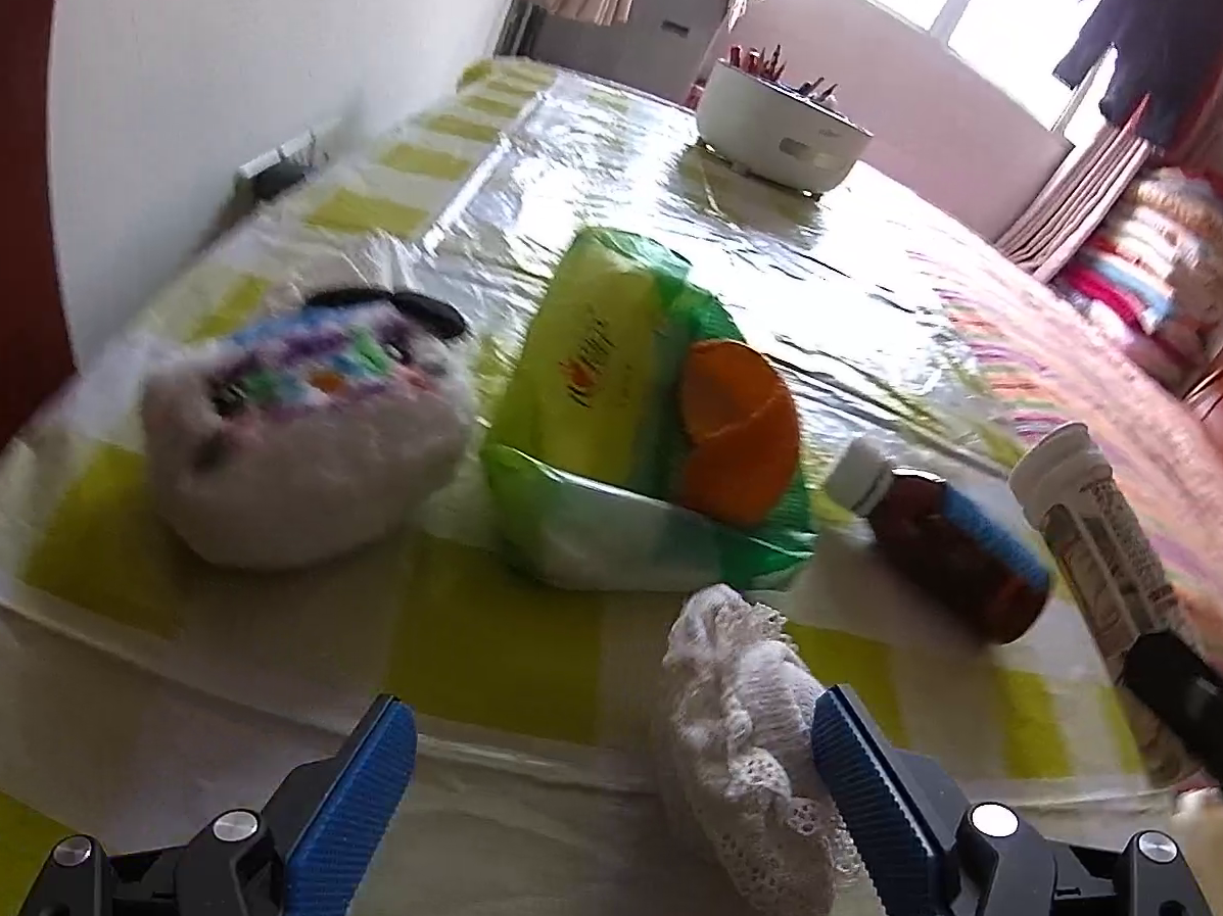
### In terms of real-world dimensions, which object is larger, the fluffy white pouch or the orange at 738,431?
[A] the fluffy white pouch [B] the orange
[A] the fluffy white pouch

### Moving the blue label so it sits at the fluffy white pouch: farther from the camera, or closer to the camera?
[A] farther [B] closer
[B] closer

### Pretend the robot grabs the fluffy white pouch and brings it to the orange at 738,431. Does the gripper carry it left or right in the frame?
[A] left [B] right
[B] right

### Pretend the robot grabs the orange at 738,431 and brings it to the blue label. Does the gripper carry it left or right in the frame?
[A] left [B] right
[B] right

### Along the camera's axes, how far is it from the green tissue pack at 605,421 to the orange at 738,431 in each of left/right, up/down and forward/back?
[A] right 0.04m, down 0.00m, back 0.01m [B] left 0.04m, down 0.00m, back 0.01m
[A] right 0.04m, down 0.00m, back 0.01m

